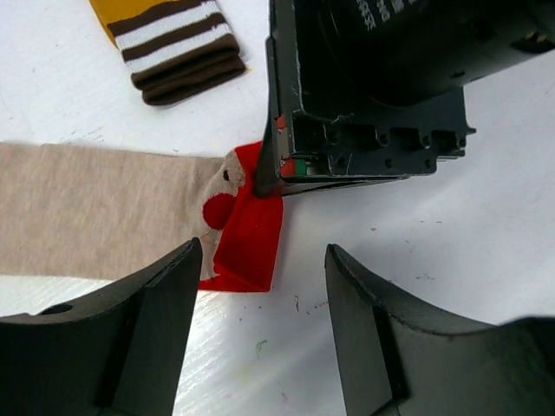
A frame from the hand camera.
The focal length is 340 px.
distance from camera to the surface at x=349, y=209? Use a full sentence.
The range from the camera to the surface at x=349, y=209 is 20.7 centimeters.

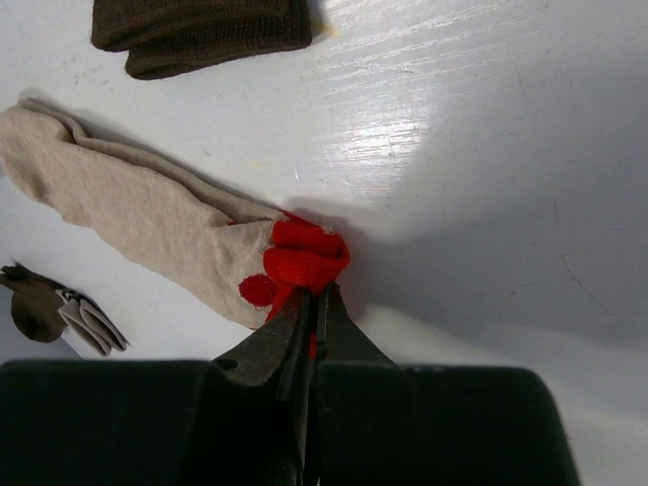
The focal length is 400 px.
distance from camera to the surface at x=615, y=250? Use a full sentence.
The range from the camera to the surface at x=615, y=250 is 9.3 centimeters.

